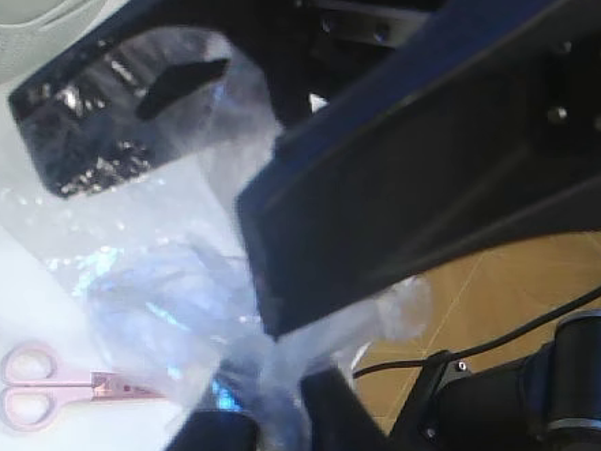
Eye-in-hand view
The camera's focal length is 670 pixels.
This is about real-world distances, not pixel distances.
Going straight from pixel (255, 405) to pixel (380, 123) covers 4.4 cm.
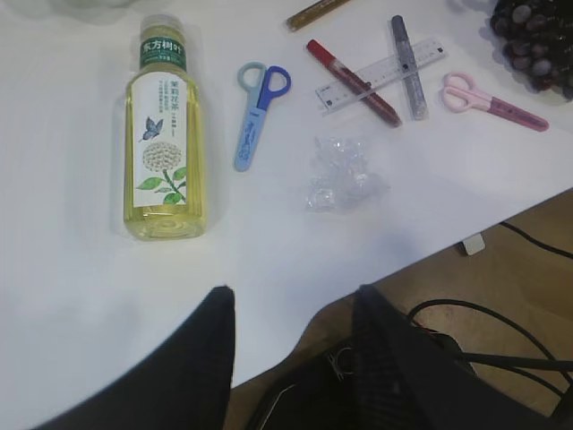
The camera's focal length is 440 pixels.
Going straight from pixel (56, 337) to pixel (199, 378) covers 31.5 cm.
